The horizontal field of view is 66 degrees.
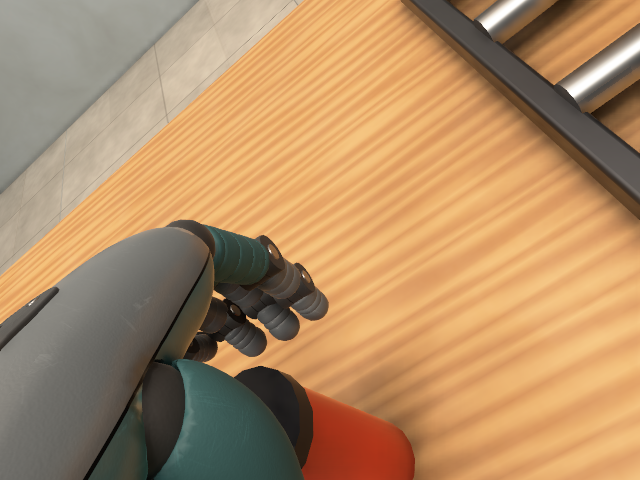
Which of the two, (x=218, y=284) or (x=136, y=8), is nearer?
(x=218, y=284)

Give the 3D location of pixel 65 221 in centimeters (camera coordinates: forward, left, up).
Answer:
(57.3, 29.6, 2.2)

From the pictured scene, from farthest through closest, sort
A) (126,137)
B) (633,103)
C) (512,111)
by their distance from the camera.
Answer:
(126,137) → (512,111) → (633,103)

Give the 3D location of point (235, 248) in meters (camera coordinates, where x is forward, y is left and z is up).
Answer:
(0.156, 0.027, -0.003)

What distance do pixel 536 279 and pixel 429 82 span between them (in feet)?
0.538

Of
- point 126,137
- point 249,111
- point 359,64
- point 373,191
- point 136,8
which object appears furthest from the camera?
point 136,8

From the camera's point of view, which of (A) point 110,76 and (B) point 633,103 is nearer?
(B) point 633,103

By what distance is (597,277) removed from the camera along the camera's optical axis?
0.725 feet

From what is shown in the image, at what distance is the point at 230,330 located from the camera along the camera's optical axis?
0.212 metres

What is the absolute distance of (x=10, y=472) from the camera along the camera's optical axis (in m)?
0.066

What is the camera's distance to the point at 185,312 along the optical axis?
11.1cm

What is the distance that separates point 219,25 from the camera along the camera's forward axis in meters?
2.496

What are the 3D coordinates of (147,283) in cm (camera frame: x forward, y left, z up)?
(10.7, 3.7, -0.9)

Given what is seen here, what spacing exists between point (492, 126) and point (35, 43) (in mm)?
3112

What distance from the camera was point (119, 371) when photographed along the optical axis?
86 millimetres

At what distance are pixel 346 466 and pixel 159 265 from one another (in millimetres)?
116

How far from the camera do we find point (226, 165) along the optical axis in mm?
433

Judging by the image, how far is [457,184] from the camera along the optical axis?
0.938 feet

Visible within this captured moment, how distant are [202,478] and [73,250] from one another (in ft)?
1.644

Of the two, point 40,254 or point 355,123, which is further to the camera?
point 40,254

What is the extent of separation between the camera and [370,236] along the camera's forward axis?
305mm

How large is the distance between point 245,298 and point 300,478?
0.104m

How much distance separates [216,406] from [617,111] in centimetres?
25.1
